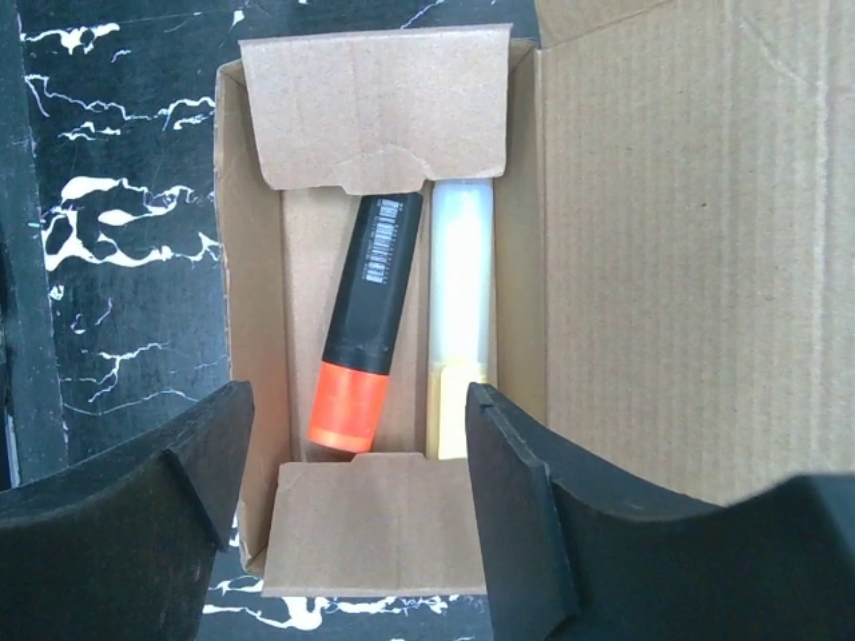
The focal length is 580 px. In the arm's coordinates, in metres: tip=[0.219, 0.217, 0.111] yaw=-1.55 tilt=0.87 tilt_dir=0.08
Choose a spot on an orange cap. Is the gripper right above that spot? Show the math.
Orange cap: pixel (350, 390)
Spot straight below the gripper: (376, 370)
Error right in the picture ≈ -0.010 m
Error up in the picture ≈ -0.008 m
Picture right, in the arm's axes = (cos(yaw), sin(yaw)) = (cos(-1.55), sin(-1.55)) = (0.021, -1.000)
Picture up, in the arm's axes = (-sin(yaw), cos(yaw)) = (1.000, 0.021)
Move = error right · picture right + error up · picture up = -0.010 · (0.021, -1.000) + (-0.008) · (1.000, 0.021) = (-0.008, 0.010) m
Target = tip + move = (0.219, 0.217) + (-0.008, 0.010) = (0.211, 0.227) m
Length of the move = √((-0.008)² + 0.010²) = 0.013 m
Lined up (within 0.02 m)? 0.013 < 0.02, so yes
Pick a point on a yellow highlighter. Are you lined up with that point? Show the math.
Yellow highlighter: pixel (461, 196)
Spot straight below the gripper: (376, 370)
Error right in the picture ≈ 0.033 m
Error up in the picture ≈ 0.067 m
Picture right, in the arm's axes = (cos(yaw), sin(yaw)) = (cos(-1.55), sin(-1.55)) = (0.021, -1.000)
Picture up, in the arm's axes = (-sin(yaw), cos(yaw)) = (1.000, 0.021)
Move = error right · picture right + error up · picture up = 0.033 · (0.021, -1.000) + 0.067 · (1.000, 0.021) = (0.068, -0.032) m
Target = tip + move = (0.219, 0.217) + (0.068, -0.032) = (0.287, 0.185) m
Length of the move = √(0.068² + (-0.032)²) = 0.075 m
Lined up (within 0.02 m)? 0.075 ≥ 0.02, so no
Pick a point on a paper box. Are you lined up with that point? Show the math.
Paper box: pixel (708, 143)
Spot straight below the gripper: (376, 370)
Error right in the picture ≈ 0.090 m
Error up in the picture ≈ 0.064 m
Picture right, in the arm's axes = (cos(yaw), sin(yaw)) = (cos(-1.55), sin(-1.55)) = (0.021, -1.000)
Picture up, in the arm's axes = (-sin(yaw), cos(yaw)) = (1.000, 0.021)
Move = error right · picture right + error up · picture up = 0.090 · (0.021, -1.000) + 0.064 · (1.000, 0.021) = (0.066, -0.089) m
Target = tip + move = (0.219, 0.217) + (0.066, -0.089) = (0.285, 0.128) m
Length of the move = √(0.066² + (-0.089)²) = 0.111 m
Lined up (within 0.02 m)? 0.111 ≥ 0.02, so no
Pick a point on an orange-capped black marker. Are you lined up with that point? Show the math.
Orange-capped black marker: pixel (386, 227)
Spot straight below the gripper: (376, 370)
Error right in the picture ≈ 0.004 m
Error up in the picture ≈ 0.055 m
Picture right, in the arm's axes = (cos(yaw), sin(yaw)) = (cos(-1.55), sin(-1.55)) = (0.021, -1.000)
Picture up, in the arm's axes = (-sin(yaw), cos(yaw)) = (1.000, 0.021)
Move = error right · picture right + error up · picture up = 0.004 · (0.021, -1.000) + 0.055 · (1.000, 0.021) = (0.055, -0.003) m
Target = tip + move = (0.219, 0.217) + (0.055, -0.003) = (0.274, 0.214) m
Length of the move = √(0.055² + (-0.003)²) = 0.055 m
Lined up (within 0.02 m)? 0.055 ≥ 0.02, so no
